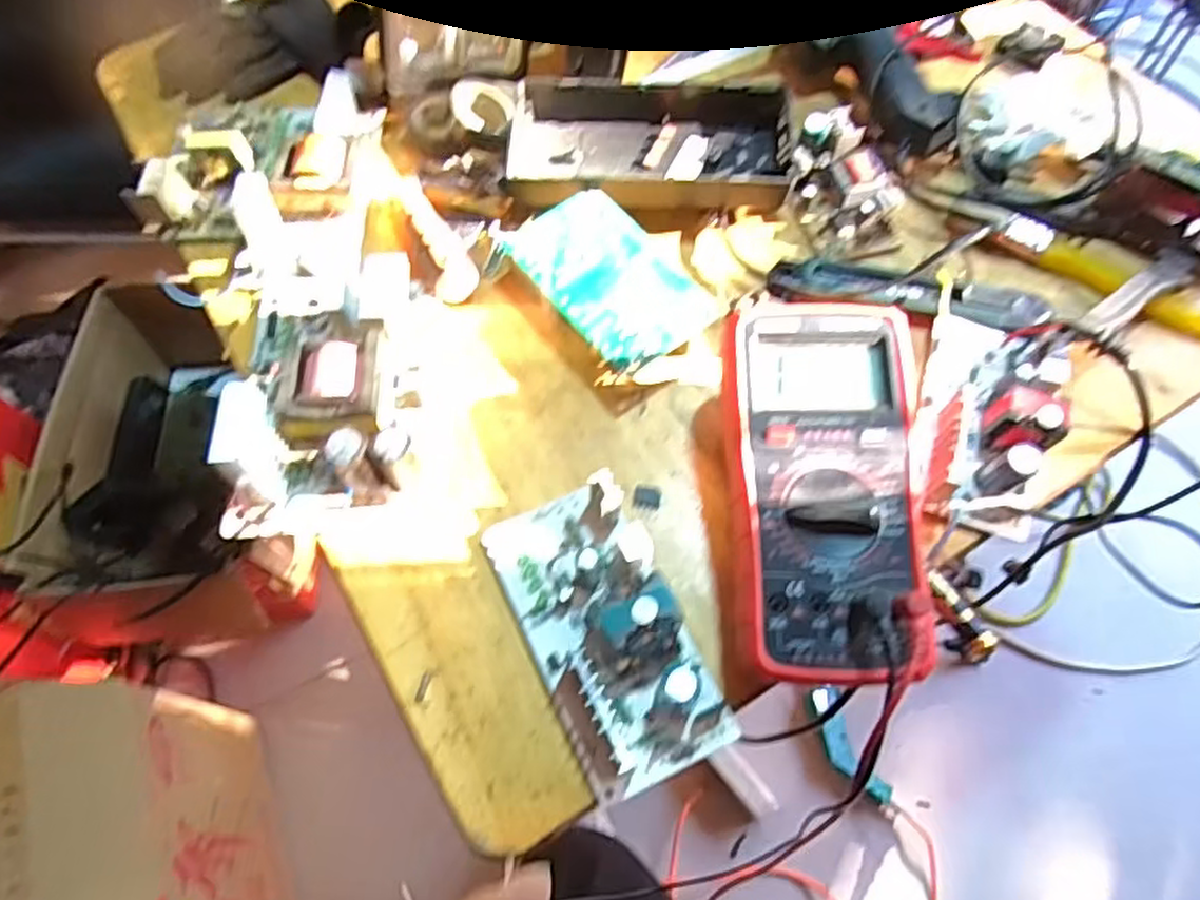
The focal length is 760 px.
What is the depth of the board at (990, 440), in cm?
41.8
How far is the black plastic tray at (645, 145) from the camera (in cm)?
50.9
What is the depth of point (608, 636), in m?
0.344
